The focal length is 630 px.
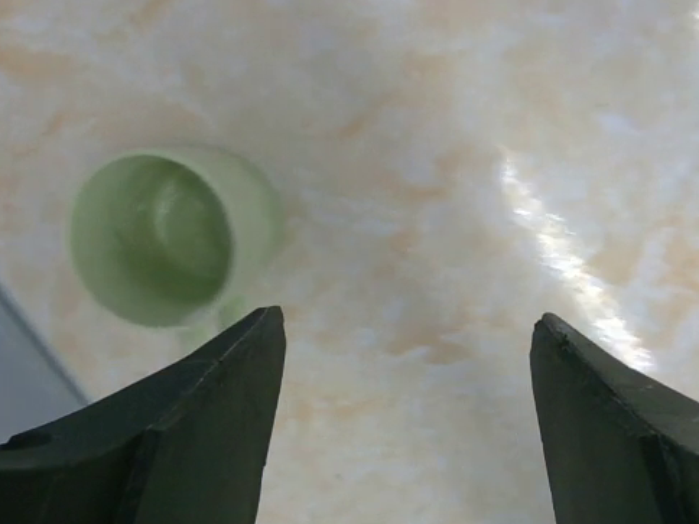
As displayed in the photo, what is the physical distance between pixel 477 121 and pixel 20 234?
0.292 metres

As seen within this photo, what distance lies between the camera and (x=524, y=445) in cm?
38.0

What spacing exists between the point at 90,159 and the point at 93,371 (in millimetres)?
137

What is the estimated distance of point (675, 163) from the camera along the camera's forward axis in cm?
33.3

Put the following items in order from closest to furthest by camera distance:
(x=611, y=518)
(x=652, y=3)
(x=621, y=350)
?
(x=611, y=518)
(x=652, y=3)
(x=621, y=350)

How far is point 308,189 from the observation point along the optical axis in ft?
1.220

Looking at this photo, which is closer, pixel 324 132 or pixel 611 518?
pixel 611 518

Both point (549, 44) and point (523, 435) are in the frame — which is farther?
point (523, 435)

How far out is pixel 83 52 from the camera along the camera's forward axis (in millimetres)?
379

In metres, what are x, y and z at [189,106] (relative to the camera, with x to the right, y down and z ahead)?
(-0.093, -0.092, 0.374)

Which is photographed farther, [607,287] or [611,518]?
[607,287]

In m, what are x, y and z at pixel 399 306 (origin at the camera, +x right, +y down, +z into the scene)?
(0.031, 0.027, 0.377)

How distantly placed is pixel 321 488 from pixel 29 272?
0.763 ft

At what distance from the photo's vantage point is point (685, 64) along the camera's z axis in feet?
1.055

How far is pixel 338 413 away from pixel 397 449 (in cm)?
4.4

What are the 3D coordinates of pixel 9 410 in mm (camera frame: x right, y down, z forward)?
(-219, 96, 423)

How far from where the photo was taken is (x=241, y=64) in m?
0.364

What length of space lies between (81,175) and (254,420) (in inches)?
12.52

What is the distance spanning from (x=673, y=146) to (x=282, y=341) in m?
0.278

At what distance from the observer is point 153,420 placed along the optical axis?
0.084 m

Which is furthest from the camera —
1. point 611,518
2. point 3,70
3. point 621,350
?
point 3,70

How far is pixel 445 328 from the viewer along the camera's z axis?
0.374 meters

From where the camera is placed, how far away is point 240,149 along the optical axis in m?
0.374
